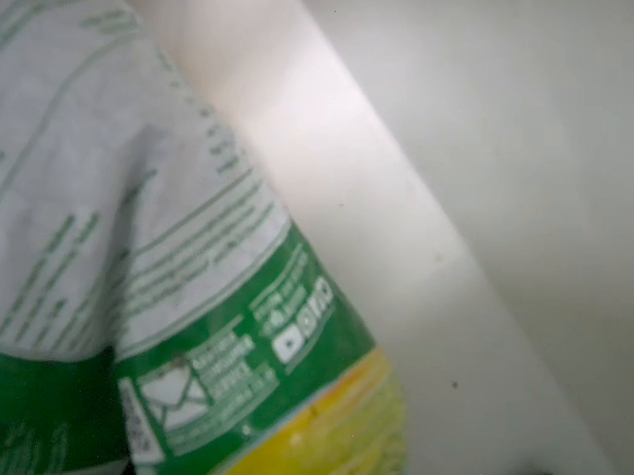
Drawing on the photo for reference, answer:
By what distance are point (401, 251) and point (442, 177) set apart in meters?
0.015

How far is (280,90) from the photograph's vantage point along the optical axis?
3.11 inches

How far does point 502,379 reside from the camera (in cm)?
9.8

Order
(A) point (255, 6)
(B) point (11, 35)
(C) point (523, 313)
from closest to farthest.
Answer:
(B) point (11, 35)
(A) point (255, 6)
(C) point (523, 313)

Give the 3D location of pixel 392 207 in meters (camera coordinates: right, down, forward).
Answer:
(0.014, -0.005, 0.087)

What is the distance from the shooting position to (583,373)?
0.098m

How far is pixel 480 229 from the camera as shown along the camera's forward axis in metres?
0.090

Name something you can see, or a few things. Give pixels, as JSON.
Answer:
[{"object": "green-yellow packet", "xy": [24, 232]}]

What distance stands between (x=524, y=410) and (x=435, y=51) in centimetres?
7.1

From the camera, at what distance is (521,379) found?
9.8cm

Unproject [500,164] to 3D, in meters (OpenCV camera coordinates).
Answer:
(0.033, -0.013, 0.088)

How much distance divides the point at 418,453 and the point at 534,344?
3.3cm

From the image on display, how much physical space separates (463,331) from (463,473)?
0.031 metres

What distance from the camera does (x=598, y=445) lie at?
101mm

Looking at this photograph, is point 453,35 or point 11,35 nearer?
point 11,35

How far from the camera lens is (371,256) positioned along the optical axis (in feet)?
0.294

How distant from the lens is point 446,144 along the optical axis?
0.281ft

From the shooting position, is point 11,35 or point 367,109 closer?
point 11,35
